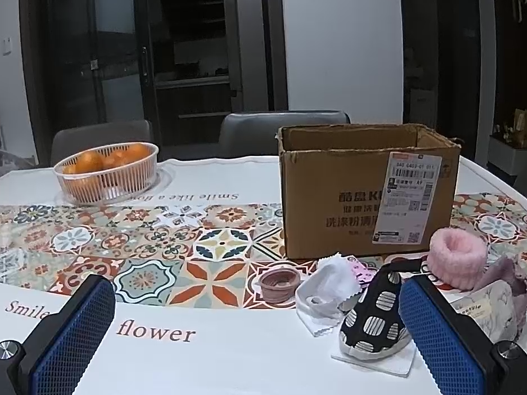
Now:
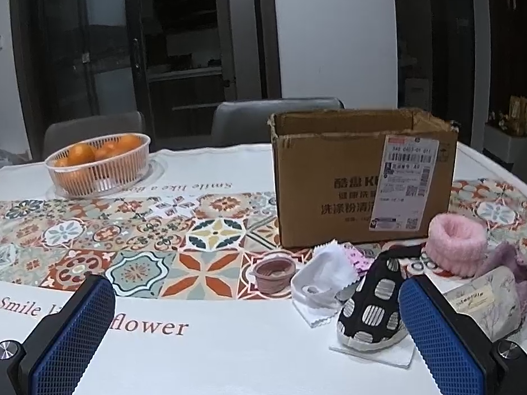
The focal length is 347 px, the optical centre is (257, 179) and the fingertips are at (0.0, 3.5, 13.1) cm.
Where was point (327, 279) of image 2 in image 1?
[330, 290]
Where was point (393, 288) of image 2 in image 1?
[394, 300]
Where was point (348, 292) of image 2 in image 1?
[350, 303]
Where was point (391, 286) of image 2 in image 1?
[392, 298]
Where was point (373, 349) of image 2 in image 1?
[373, 358]
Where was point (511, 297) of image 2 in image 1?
[508, 309]
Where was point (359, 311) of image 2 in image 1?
[360, 321]
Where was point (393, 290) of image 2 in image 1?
[394, 302]
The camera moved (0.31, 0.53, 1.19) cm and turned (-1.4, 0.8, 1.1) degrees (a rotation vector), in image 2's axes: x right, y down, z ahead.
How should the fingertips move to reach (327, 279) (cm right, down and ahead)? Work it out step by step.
In image 1: (330, 290)
Lens distortion: small
Corrected for the turn = (330, 290) rotated by (1.4, -0.8, -1.1) degrees = (326, 279)
Parallax in x = 326 − 327 = -1 px, too small to triangulate
Estimated depth ≈ 33.6 cm
Right of the camera ≈ 7.1 cm
Down from the camera ≈ 10.1 cm
From the fingertips = (right, down, depth) − fingertips = (7.1, 10.1, 33.6) − (0.0, 3.5, 13.1) = (7.1, 6.6, 20.5) cm
If I closed now, would that point be between the fingertips? no
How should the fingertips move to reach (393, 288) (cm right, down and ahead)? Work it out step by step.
In image 1: (394, 300)
Lens distortion: too large to triangulate
Estimated depth ≈ 26.3 cm
Right of the camera ≈ 11.4 cm
Down from the camera ≈ 9.1 cm
From the fingertips = (right, down, depth) − fingertips = (11.4, 9.1, 26.3) − (0.0, 3.5, 13.1) = (11.4, 5.6, 13.2) cm
If I closed now, would that point be between the fingertips? no
